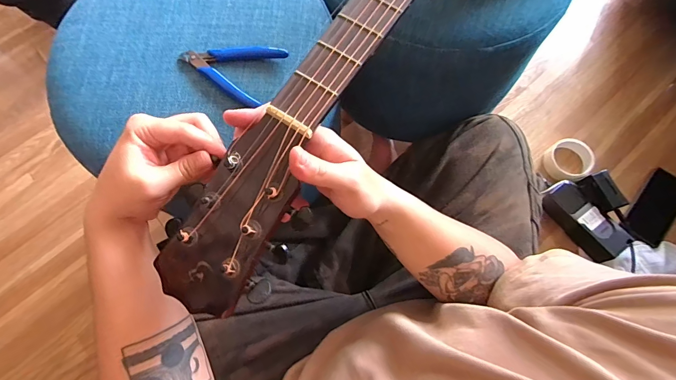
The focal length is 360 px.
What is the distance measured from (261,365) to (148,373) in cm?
18.4

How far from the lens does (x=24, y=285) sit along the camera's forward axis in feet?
2.38

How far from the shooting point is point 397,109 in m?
0.56

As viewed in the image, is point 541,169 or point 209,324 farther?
point 541,169

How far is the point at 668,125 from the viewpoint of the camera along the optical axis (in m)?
0.69

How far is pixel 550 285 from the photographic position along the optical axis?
13.08 inches

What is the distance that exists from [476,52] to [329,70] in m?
0.24

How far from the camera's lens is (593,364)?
0.22 meters

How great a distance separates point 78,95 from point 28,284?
55.7 centimetres

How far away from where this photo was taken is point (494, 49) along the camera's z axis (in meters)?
0.43

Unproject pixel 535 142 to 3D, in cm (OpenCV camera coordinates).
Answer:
(42.1, -10.1, 76.1)

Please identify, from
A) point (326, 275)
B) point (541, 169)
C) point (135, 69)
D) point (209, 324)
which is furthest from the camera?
point (541, 169)

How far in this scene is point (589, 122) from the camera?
751 mm

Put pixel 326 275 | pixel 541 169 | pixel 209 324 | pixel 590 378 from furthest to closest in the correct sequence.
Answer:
pixel 541 169, pixel 326 275, pixel 209 324, pixel 590 378

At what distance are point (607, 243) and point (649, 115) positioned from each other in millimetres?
296

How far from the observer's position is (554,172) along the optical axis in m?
0.74

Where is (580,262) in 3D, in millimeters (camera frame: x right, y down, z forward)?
(249, 75, 365)

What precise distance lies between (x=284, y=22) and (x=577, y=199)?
620mm

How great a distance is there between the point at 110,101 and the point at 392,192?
325 mm

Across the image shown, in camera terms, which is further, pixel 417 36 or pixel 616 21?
pixel 616 21

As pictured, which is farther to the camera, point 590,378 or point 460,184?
point 460,184

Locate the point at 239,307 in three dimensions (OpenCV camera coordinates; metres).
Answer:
(-0.141, 0.169, 0.512)

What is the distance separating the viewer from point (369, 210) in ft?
1.08
